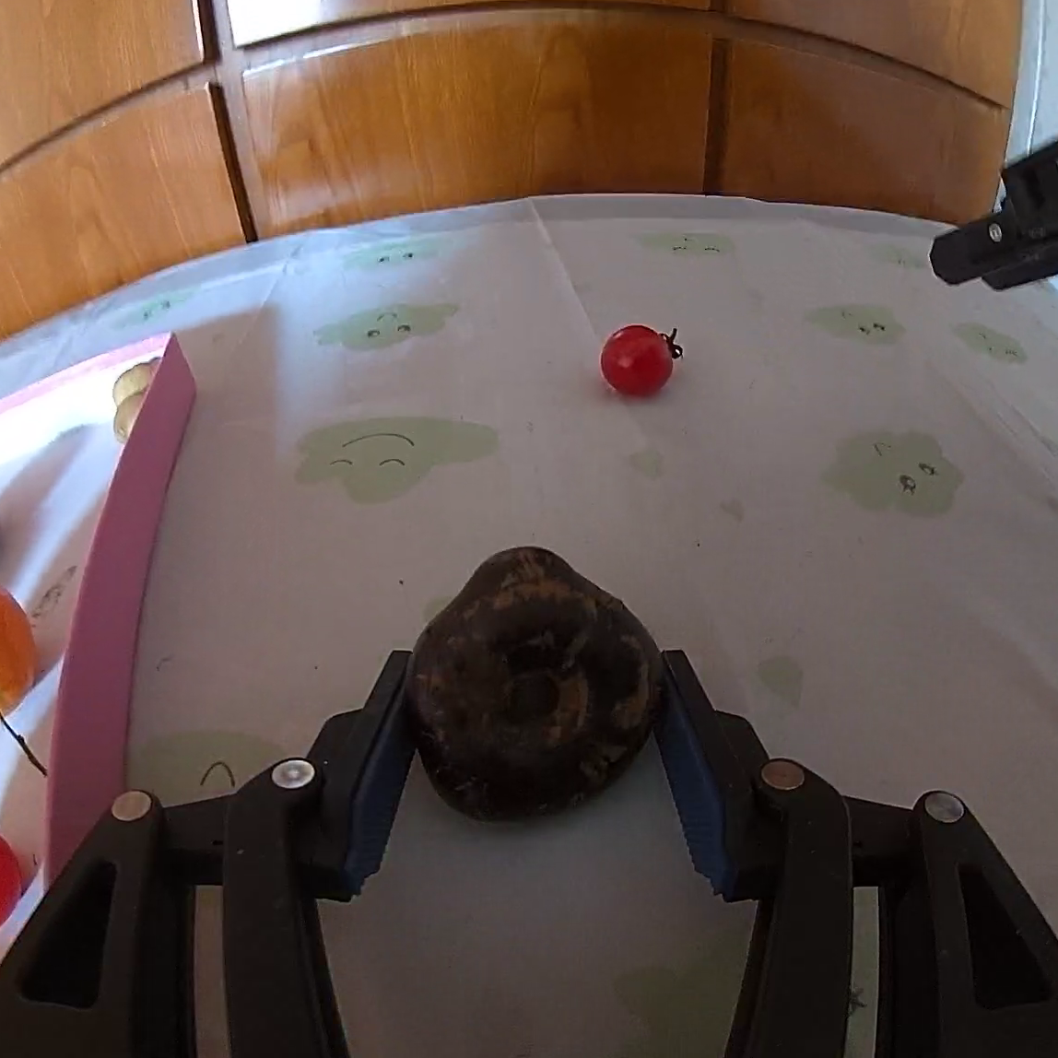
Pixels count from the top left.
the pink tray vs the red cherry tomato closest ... pink tray
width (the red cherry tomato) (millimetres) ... 26
